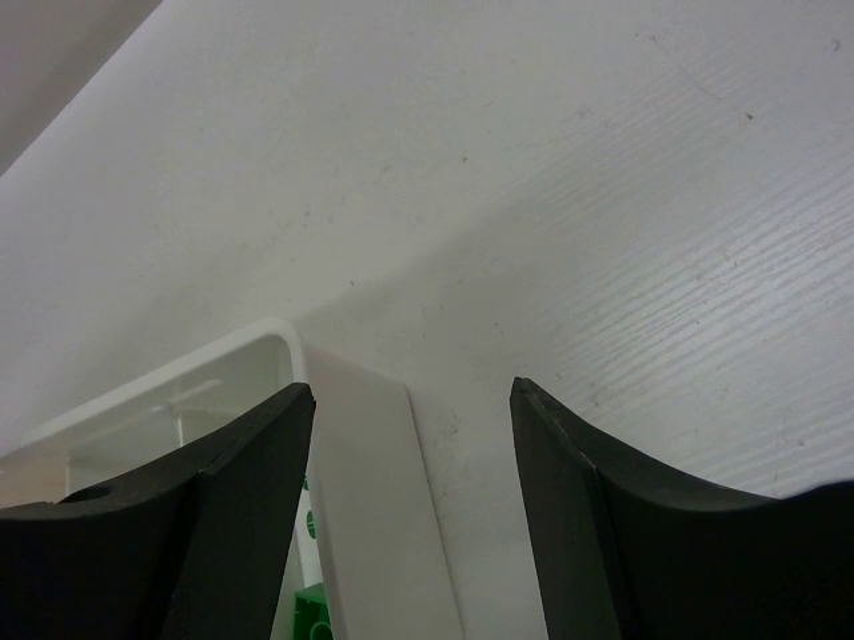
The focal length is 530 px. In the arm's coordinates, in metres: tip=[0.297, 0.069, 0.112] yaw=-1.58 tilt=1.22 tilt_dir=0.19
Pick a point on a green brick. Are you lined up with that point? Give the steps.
Green brick: at (314, 616)
Spot straight below the gripper: (522, 421)
Offset right in the image ≈ -0.095 m
Offset up in the image ≈ -0.081 m
Image right, in the arm's axes = (cos(yaw), sin(yaw)) = (cos(-1.58), sin(-1.58)) = (-0.009, -1.000)
Image up, in the arm's axes = (-sin(yaw), cos(yaw)) = (1.000, -0.009)
Move = offset right × image right + offset up × image up = -0.095 × (-0.009, -1.000) + (-0.081) × (1.000, -0.009) = (-0.080, 0.096) m
Goal = tip + move = (0.297, 0.069) + (-0.080, 0.096) = (0.217, 0.165) m
Length of the move = √((-0.080)² + 0.096²) = 0.125 m
Lined up (within 0.02 m)? 0.125 ≥ 0.02, so no
